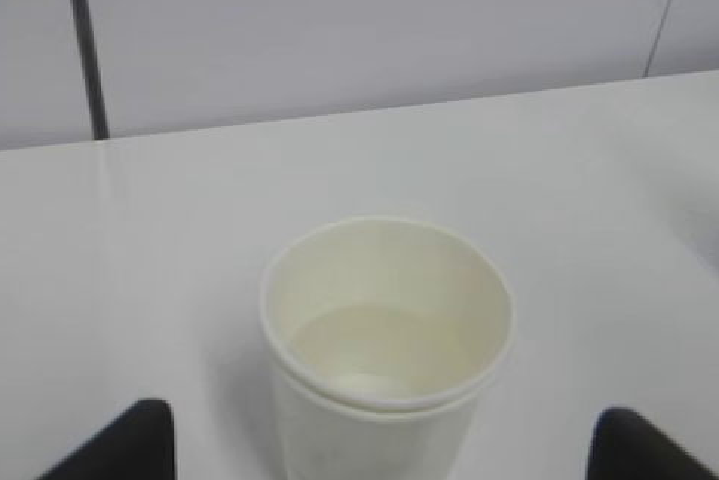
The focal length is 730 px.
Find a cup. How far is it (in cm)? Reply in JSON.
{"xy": [386, 320], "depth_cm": 25.1}
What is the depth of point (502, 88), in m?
0.503
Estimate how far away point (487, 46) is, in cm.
47.6
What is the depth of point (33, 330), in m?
0.289
